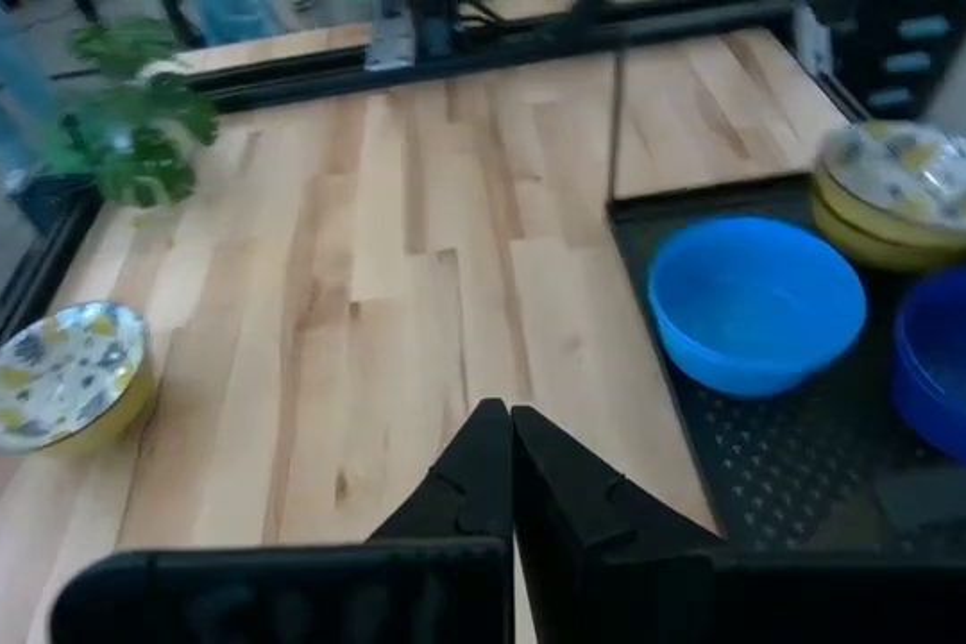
Q1. Does the patterned bowl at pixel 61,390 appear somewhere other than right of the photo's centre?
A1. yes

Q2. Which side of the patterned bowl at pixel 61,390 would you tap to send it away from the middle of the picture, left or right?
A2. right

